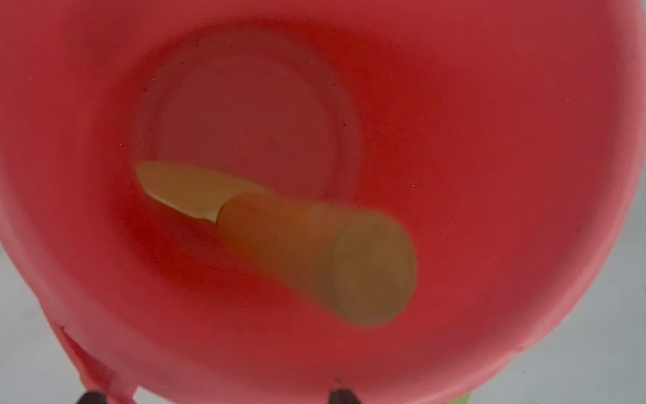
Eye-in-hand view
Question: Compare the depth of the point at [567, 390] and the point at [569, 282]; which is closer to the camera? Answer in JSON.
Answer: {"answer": "point at [569, 282]"}

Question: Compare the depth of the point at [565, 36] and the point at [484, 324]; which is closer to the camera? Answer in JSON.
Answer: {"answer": "point at [484, 324]"}

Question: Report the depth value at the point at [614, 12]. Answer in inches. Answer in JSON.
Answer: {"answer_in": 6.2}

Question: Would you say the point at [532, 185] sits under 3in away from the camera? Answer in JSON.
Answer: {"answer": false}

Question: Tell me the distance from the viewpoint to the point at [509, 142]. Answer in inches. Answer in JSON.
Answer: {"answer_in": 7.0}

